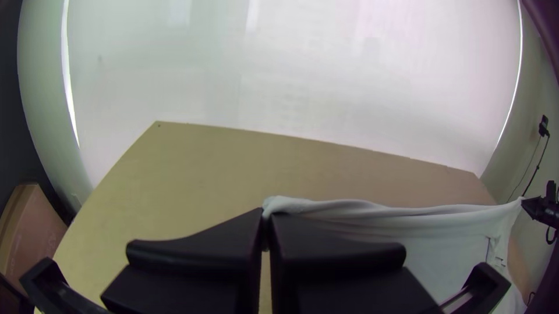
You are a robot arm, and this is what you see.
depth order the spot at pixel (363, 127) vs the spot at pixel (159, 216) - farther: The spot at pixel (363, 127)
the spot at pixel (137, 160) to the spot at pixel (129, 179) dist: 5 cm
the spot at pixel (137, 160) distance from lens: 32 cm
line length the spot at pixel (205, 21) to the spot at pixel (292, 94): 26 cm
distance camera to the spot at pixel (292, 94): 44 cm
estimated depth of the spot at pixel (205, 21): 34 cm
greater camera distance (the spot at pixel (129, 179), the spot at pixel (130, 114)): The spot at pixel (130, 114)
